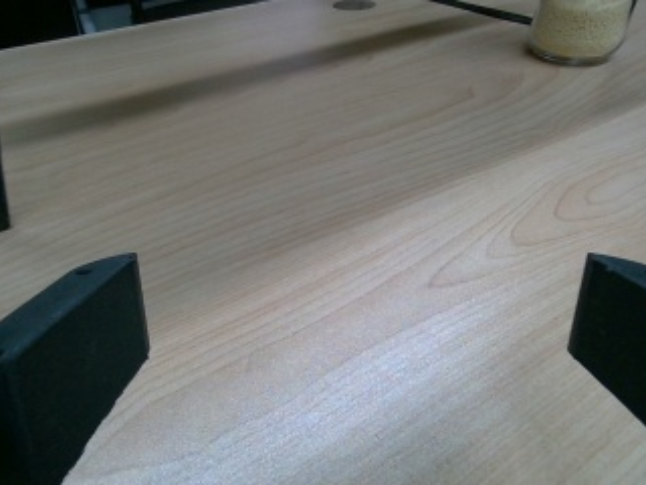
foreground pick, pixel (249, 467) vs pixel (507, 154): Pixel (249, 467).
foreground pick, pixel (346, 358) vs pixel (523, 37): Pixel (346, 358).
foreground pick, pixel (535, 237) vs pixel (390, 35): Pixel (535, 237).
pixel (116, 188) camera distance: 7 inches.
pixel (507, 154) ↔ pixel (116, 188) distance: 7 inches.
